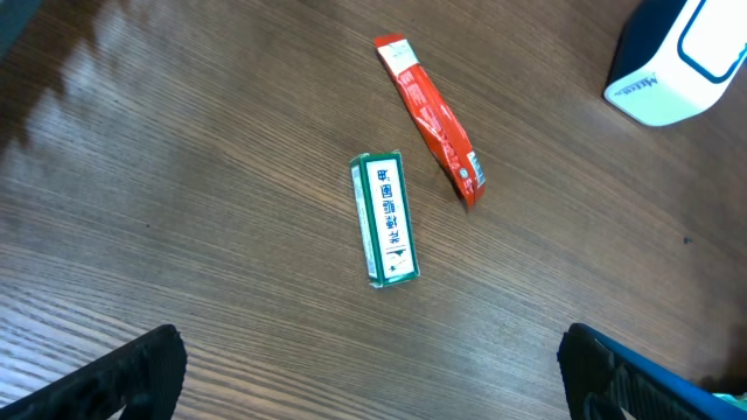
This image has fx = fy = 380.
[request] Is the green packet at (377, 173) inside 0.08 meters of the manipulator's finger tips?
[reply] No.
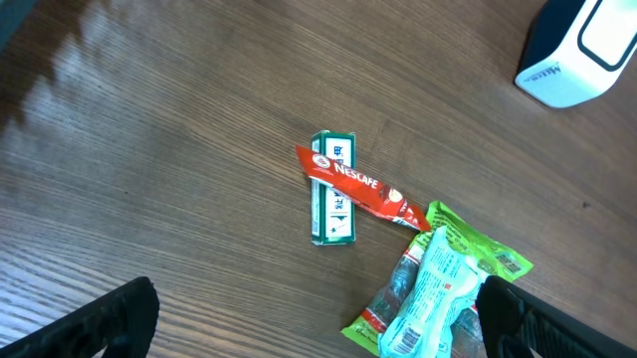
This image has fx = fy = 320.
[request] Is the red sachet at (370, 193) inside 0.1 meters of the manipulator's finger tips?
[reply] No.
